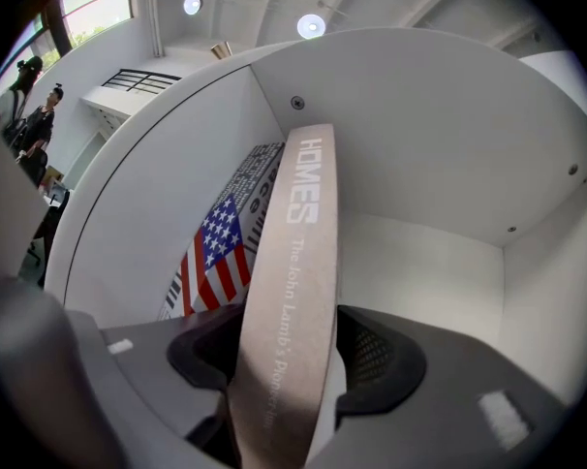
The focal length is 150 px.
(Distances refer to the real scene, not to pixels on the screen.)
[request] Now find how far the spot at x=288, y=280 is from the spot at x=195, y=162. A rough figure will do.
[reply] I get 10 cm.
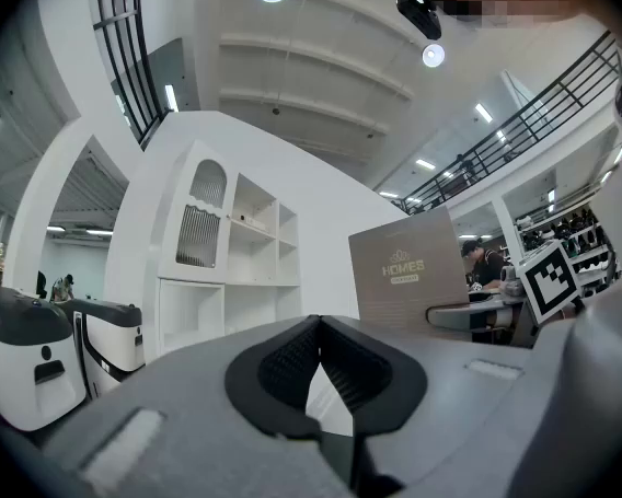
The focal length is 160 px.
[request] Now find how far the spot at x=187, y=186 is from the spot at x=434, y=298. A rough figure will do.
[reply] I get 86 cm.
